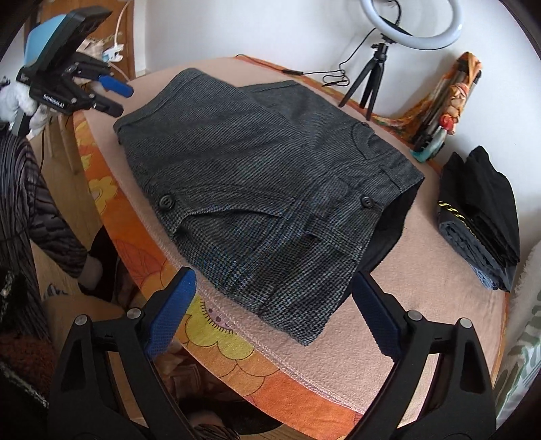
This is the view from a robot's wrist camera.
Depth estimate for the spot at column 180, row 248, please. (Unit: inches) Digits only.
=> 6.5
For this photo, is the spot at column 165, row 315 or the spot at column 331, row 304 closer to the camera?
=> spot at column 165, row 315
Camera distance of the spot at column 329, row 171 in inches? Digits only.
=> 10.0
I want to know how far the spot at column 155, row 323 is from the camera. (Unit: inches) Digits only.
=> 2.4
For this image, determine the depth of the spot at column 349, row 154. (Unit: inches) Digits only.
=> 11.9
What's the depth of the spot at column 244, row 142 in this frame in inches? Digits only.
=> 9.9
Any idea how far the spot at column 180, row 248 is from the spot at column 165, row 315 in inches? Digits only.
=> 4.0
